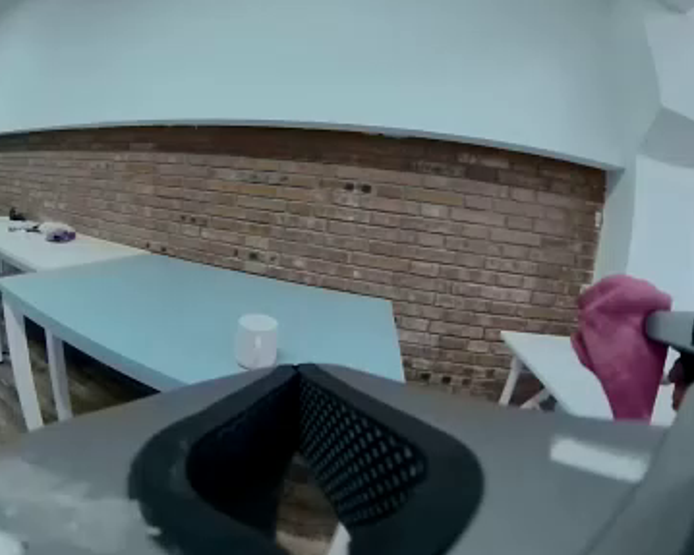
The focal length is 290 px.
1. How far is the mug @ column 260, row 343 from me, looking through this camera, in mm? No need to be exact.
I'd say 553 mm.
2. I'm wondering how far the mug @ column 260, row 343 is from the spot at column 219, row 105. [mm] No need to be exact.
Estimated: 1012 mm.
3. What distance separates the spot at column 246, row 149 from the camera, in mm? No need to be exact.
I'd say 1145 mm.
